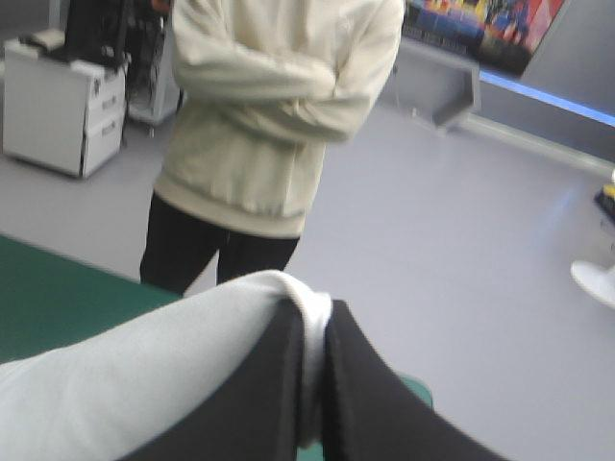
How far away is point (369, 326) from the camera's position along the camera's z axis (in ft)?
7.072

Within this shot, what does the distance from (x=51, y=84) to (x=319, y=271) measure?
5.122 ft

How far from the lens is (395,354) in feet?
6.764

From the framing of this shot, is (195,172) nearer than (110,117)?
Yes

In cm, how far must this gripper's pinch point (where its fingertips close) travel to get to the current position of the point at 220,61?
79.4

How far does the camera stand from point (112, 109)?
259.5cm

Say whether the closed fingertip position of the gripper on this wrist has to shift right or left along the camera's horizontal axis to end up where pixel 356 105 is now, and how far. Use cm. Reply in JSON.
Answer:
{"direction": "right", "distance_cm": 9.5}

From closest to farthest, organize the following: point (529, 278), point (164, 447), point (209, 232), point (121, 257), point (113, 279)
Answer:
point (164, 447) < point (113, 279) < point (209, 232) < point (121, 257) < point (529, 278)

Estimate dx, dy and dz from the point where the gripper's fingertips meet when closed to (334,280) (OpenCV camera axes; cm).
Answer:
(14.1, 33.0, 223.4)

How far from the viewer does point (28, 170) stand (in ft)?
8.128

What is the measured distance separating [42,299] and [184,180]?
38.9cm

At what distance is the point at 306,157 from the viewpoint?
3.535ft

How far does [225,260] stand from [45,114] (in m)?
1.600

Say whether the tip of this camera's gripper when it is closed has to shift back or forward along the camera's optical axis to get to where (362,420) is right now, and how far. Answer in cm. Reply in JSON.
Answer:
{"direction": "back", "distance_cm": 5.3}

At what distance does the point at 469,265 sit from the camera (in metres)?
2.883

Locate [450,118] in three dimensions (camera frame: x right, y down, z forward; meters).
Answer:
(1.398, -0.872, 4.633)

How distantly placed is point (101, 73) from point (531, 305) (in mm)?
2597

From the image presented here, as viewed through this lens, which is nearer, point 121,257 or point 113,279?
point 113,279

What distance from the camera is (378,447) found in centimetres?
6.2

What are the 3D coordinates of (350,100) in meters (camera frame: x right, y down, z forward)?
(0.082, -0.202, 0.890)

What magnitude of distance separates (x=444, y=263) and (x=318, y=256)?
2.720ft

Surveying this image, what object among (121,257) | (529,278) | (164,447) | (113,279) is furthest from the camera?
(529,278)

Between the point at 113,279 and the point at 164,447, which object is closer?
the point at 164,447

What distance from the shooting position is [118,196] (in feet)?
8.279

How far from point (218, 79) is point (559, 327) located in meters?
2.468

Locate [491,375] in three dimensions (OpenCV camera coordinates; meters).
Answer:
(0.828, 0.747, 2.142)

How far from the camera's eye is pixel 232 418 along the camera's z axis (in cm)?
6.9
